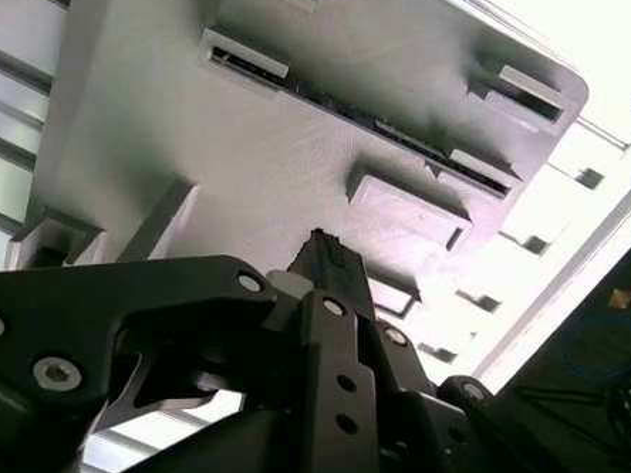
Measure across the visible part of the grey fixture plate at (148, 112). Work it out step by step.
Actual size ≈ 22.8 cm
Opposite edges: (53, 94), (557, 141)
Apparent size = √((557 - 53)² + (141 - 94)²) = 506 px
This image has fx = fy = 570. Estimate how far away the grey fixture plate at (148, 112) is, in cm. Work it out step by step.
Distance = focal length · actual size / apparent size = 570 · 22.8 / 506 = 25.7 cm
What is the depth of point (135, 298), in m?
0.096
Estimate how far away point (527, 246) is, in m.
0.286
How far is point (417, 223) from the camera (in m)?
0.265
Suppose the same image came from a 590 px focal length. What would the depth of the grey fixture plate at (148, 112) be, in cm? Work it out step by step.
Distance = focal length · actual size / apparent size = 590 · 22.8 / 506 = 26.6 cm
